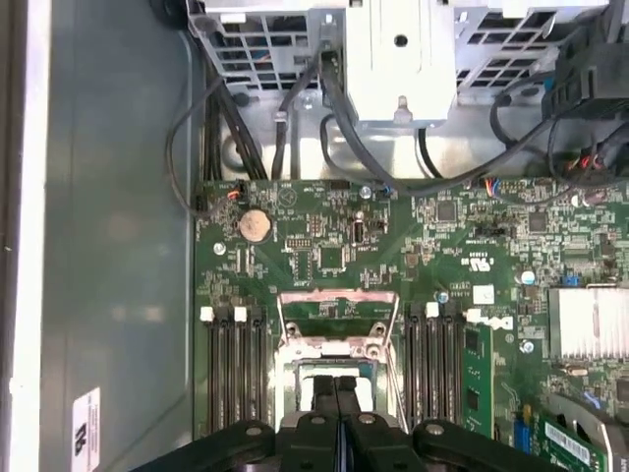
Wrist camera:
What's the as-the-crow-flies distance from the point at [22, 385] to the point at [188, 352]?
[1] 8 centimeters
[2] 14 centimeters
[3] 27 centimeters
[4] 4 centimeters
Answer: 2
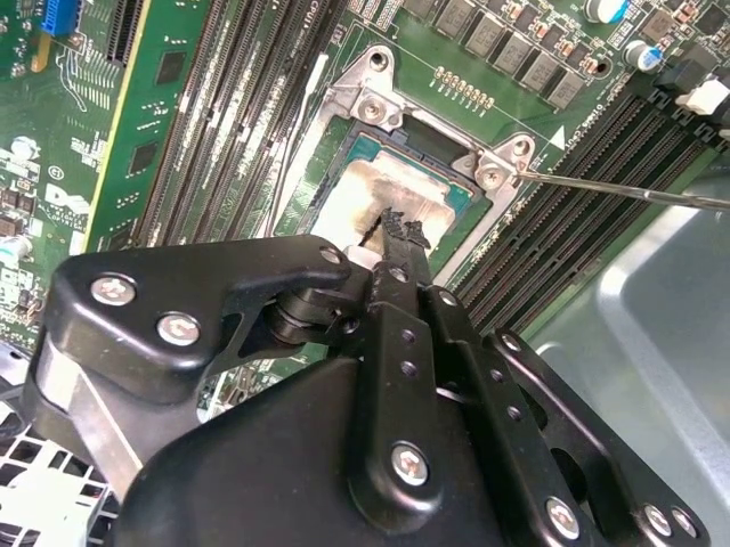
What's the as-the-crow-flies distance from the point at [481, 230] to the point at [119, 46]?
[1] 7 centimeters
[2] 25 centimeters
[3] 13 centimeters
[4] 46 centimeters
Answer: 3
